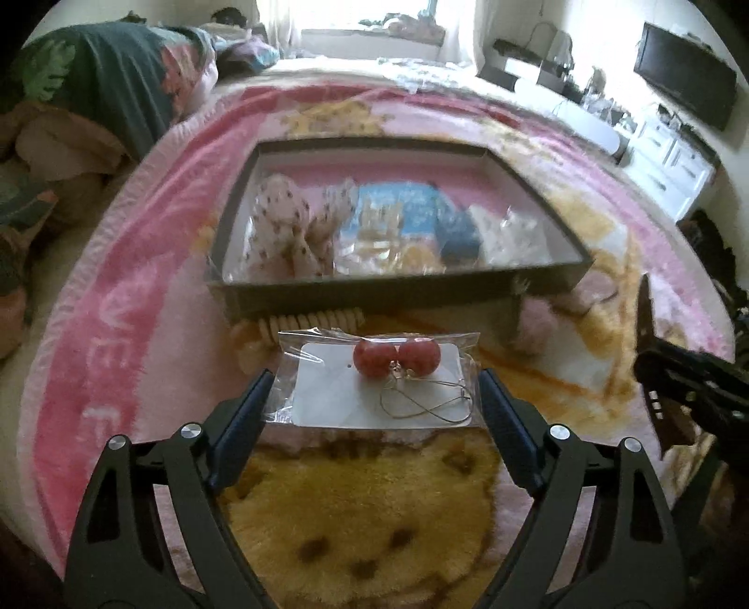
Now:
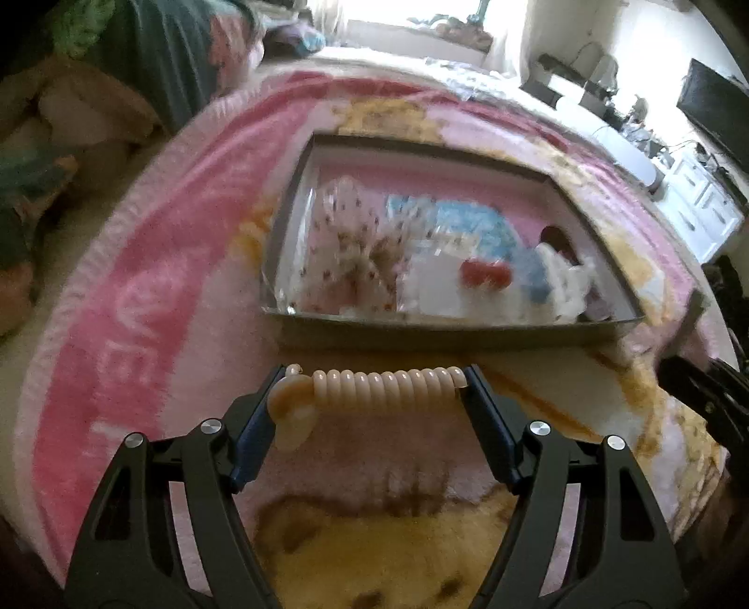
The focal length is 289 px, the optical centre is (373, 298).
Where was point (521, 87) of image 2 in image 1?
[477, 75]
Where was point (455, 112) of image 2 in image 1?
[400, 105]
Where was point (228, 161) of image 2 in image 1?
[188, 178]
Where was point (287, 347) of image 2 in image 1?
[234, 318]
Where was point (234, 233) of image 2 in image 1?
[194, 237]
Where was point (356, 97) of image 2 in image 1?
[304, 104]
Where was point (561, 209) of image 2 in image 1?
[502, 178]
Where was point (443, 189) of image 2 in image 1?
[380, 175]
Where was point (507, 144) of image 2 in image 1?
[452, 127]
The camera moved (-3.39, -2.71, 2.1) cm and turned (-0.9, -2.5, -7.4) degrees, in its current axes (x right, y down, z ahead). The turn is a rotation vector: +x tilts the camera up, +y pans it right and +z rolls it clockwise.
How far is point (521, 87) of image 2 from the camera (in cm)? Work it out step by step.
In image 1: (477, 75)
Lens distortion: too large to triangulate
Depth by eye ≈ 185.8 cm
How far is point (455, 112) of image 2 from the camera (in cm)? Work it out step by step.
In image 1: (400, 105)
Lens distortion: too large to triangulate
Depth by eye ≈ 49.1 cm
